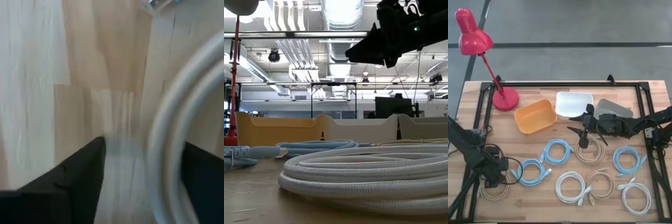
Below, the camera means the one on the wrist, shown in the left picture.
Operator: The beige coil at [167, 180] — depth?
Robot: Approximately 9.2 centimetres
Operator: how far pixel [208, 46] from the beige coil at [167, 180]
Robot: Approximately 6.2 centimetres
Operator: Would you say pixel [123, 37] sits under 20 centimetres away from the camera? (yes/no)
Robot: Yes
